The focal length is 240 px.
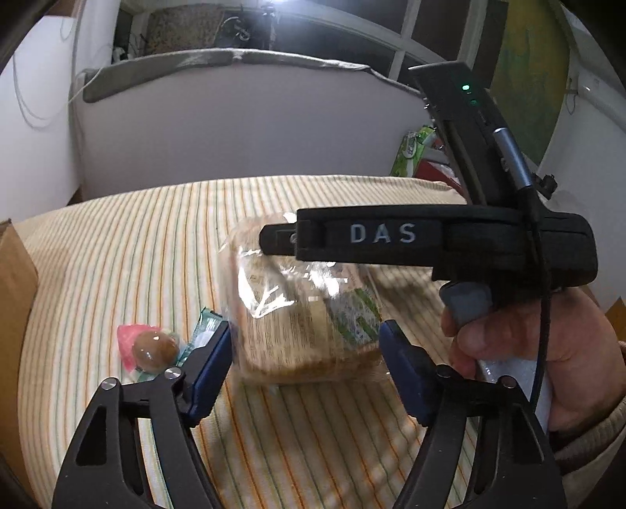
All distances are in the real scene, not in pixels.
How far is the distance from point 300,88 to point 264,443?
72.3 cm

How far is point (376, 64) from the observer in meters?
1.149

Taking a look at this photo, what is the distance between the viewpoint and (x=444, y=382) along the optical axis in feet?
0.218

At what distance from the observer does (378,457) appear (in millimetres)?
93

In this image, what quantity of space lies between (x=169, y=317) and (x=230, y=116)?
1.959ft

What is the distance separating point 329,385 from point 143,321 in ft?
0.397

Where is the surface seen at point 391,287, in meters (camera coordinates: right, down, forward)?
(0.067, 0.022, 0.187)

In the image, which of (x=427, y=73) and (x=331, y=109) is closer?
(x=427, y=73)

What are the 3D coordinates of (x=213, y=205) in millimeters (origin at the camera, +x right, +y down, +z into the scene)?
(-94, -55, 221)

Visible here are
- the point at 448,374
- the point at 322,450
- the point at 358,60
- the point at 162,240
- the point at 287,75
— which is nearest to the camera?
the point at 448,374

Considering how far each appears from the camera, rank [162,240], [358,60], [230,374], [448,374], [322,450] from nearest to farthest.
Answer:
[448,374]
[322,450]
[230,374]
[162,240]
[358,60]

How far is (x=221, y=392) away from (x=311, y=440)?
53mm

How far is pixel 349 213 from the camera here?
78mm

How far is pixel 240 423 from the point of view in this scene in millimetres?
98

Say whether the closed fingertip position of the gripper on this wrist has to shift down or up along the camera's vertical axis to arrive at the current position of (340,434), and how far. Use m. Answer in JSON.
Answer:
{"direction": "down", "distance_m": 0.056}

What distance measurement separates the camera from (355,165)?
0.812 meters

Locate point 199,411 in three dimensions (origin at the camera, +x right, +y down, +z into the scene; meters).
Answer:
(-0.037, 0.050, 0.064)

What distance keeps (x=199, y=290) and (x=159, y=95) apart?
1.929 feet

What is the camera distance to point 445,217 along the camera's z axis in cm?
6.3

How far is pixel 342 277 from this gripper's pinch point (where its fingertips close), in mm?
32

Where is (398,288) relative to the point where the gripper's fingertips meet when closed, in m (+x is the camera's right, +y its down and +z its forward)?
(0.075, -0.012, 0.057)

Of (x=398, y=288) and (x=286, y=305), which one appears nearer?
(x=286, y=305)

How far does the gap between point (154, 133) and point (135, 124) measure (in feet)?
0.214

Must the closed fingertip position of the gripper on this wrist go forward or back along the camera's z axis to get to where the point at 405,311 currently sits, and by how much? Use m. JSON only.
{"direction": "forward", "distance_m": 0.041}

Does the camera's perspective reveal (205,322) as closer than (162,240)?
Yes

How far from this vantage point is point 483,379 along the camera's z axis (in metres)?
0.082

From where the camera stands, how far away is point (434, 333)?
0.525 feet
